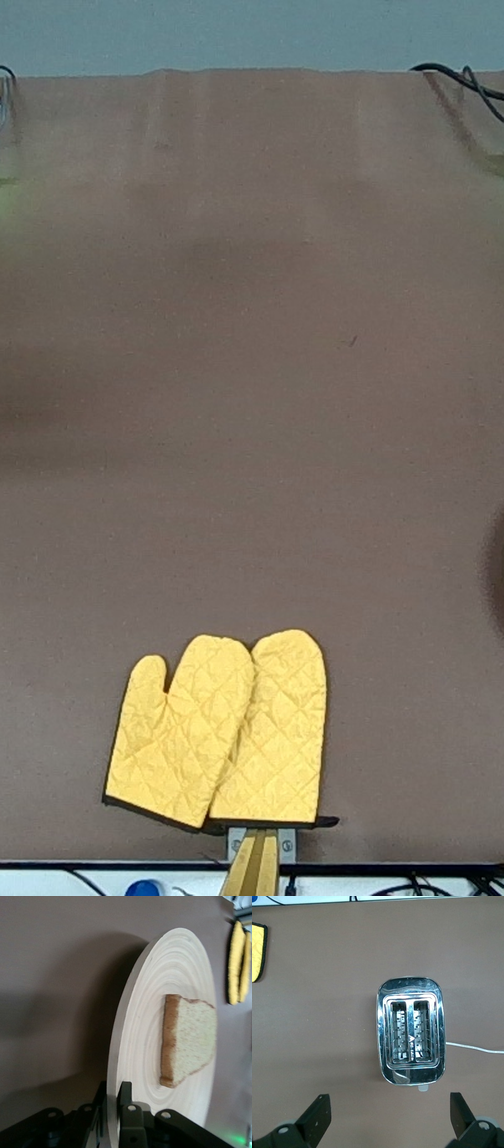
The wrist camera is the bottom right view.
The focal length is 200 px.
Relative to the TCP, is the toaster at x=410, y=1030 off to the right? Answer yes or no. yes
Forward distance along the gripper's pointing direction, fingertips to the toaster at x=410, y=1030? No need to be exact. 30 cm
